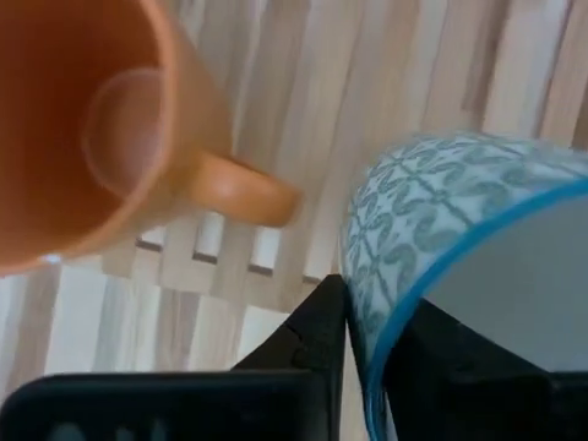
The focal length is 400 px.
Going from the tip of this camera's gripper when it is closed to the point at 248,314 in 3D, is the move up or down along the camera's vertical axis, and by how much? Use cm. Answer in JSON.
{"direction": "down", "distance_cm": 6.6}

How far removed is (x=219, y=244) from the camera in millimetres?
363

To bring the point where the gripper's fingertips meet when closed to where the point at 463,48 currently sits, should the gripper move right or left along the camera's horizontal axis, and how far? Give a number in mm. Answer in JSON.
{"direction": "right", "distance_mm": 130}

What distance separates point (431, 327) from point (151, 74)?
0.180m

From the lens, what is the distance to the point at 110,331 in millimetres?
378

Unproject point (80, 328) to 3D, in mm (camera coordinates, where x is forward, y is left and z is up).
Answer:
(380, 198, -101)

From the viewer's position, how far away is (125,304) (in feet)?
1.230

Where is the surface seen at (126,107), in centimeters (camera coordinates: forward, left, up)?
(19.8, 8.1, 5.5)

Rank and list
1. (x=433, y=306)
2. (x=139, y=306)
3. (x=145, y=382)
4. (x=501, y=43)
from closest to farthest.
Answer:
(x=145, y=382), (x=433, y=306), (x=501, y=43), (x=139, y=306)

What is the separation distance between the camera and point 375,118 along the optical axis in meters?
0.346

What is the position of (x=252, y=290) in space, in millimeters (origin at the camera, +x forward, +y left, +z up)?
(363, 36, -64)

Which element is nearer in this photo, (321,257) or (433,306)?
(433,306)

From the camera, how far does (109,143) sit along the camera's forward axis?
0.199 metres

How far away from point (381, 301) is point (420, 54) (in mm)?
315

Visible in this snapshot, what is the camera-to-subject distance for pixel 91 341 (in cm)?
38.0

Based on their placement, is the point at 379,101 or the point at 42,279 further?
the point at 42,279

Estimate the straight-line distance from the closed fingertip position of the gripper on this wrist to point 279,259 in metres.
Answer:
0.254

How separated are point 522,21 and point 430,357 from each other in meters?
0.374

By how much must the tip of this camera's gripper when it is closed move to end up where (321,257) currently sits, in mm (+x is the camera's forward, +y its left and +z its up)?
(249, -8, -14)

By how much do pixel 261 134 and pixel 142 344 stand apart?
22.3 cm

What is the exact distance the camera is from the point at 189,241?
1.200 ft

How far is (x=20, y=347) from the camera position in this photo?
0.390 m

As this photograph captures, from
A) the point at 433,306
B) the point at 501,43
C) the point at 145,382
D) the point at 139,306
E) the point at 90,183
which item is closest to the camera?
the point at 145,382

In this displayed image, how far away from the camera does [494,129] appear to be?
1.104 ft

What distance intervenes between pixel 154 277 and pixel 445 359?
34.6 cm

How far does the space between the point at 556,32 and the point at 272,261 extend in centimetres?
32.0

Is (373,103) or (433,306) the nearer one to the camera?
(433,306)
